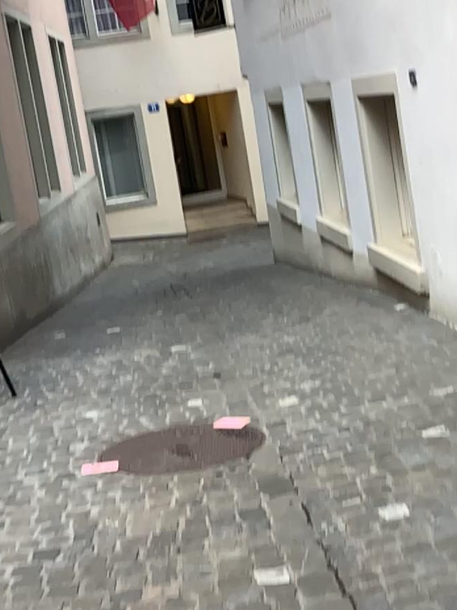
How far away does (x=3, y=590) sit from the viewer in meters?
3.45

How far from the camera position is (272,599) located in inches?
125

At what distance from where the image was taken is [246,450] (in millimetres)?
4546

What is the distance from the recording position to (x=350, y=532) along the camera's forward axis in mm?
3526

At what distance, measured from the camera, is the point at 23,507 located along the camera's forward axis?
164 inches
